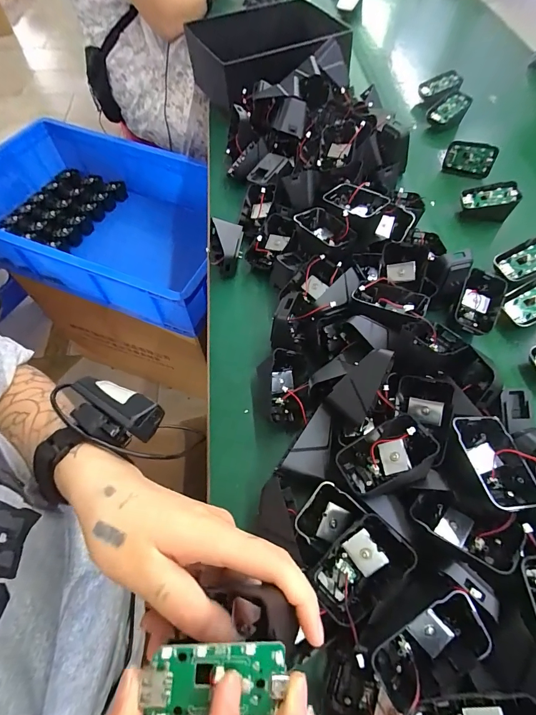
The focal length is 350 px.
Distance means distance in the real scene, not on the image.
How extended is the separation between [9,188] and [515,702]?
1.255m

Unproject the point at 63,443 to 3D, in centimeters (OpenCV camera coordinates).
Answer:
(-14.2, 6.0, 25.6)

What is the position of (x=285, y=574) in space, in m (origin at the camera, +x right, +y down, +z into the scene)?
(0.010, 0.117, 0.188)

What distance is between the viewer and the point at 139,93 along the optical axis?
961mm

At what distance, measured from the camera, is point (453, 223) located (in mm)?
507

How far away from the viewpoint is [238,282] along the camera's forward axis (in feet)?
1.431

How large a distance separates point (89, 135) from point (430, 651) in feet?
3.923

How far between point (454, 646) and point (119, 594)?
0.282m

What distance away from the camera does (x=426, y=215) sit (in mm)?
529

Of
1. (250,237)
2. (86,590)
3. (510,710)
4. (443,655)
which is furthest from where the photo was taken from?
(250,237)

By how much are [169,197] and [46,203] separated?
0.314 metres

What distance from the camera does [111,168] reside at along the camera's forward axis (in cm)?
98.7

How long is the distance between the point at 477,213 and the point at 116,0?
93.3 cm

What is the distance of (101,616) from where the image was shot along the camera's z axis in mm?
317

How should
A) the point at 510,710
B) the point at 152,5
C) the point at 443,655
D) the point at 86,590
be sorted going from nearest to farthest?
the point at 510,710, the point at 443,655, the point at 86,590, the point at 152,5

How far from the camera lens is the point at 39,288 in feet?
3.243

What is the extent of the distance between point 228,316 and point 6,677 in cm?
32.8

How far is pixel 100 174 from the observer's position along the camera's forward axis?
1011 millimetres

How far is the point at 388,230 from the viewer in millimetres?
440

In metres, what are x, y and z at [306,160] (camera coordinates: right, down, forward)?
(0.055, -0.271, 0.494)

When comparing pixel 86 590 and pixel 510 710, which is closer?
pixel 510 710

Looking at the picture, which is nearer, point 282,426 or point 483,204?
point 282,426

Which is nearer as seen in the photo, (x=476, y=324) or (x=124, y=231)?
(x=476, y=324)
